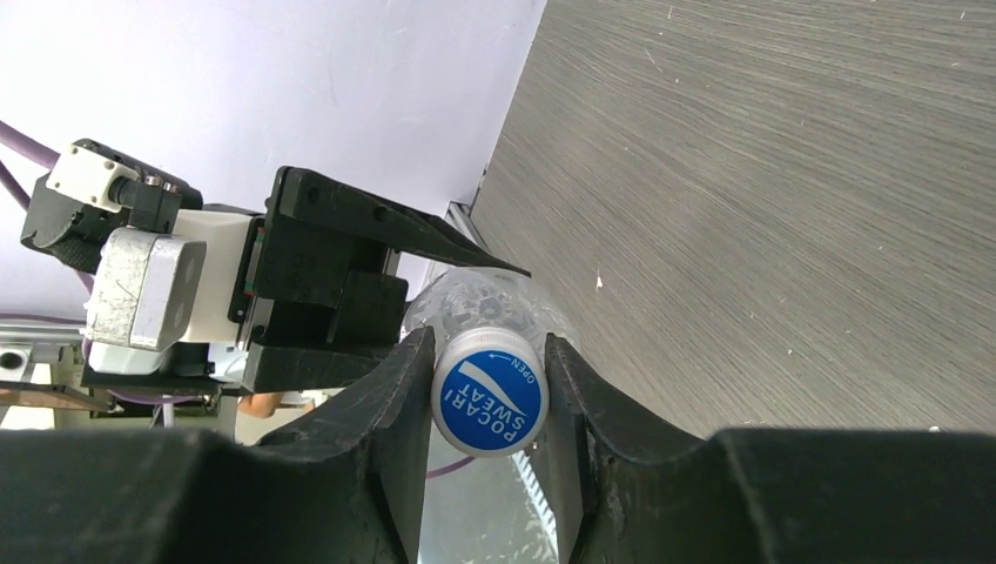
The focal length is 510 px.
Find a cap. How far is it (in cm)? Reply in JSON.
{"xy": [489, 382], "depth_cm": 12.3}
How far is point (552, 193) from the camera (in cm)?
57.6
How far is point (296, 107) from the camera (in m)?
0.672
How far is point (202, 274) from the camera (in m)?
0.218
